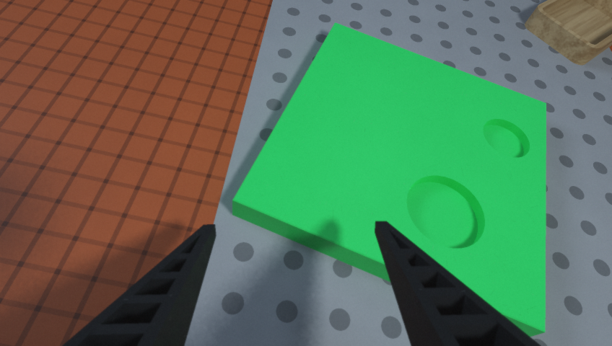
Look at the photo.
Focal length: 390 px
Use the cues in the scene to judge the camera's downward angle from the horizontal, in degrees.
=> 56
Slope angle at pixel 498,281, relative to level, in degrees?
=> 0
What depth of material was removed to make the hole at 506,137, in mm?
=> 5
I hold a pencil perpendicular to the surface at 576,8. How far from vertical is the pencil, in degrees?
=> 0
